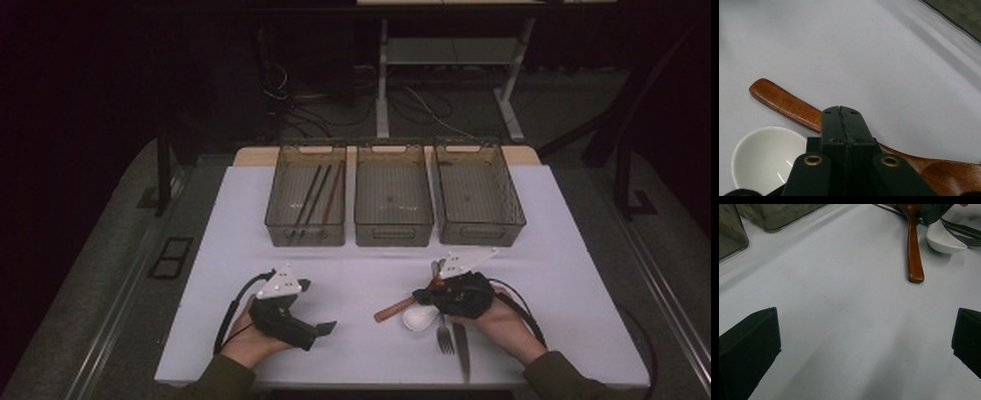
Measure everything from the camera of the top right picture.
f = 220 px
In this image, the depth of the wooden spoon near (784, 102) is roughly 14.1 cm.
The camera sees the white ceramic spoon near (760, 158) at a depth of 10.9 cm.
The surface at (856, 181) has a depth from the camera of 7.3 cm.
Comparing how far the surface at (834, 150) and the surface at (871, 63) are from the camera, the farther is the surface at (871, 63).
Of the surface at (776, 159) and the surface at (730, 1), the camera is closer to the surface at (776, 159).
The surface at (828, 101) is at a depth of 15.0 cm.
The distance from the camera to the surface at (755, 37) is 18.7 cm.
